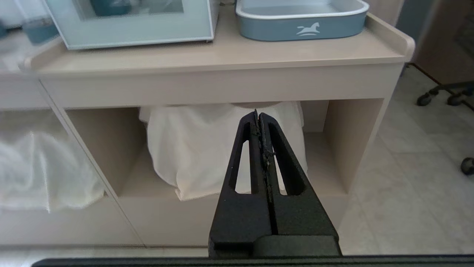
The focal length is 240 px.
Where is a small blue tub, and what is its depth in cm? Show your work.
Position in the image: (275, 19)
Opposite edges: (239, 20), (364, 20)
Apparent size = 364 − 239 = 125 px
Actual size ≈ 31.3 cm
Depth = focal length × actual size ÷ apparent size = 240 × 31.3 ÷ 125 = 60.1 cm
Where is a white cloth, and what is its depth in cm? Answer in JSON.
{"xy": [191, 130], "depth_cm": 76.7}
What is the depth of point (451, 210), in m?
1.188
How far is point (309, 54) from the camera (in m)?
0.536
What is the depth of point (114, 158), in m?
0.846
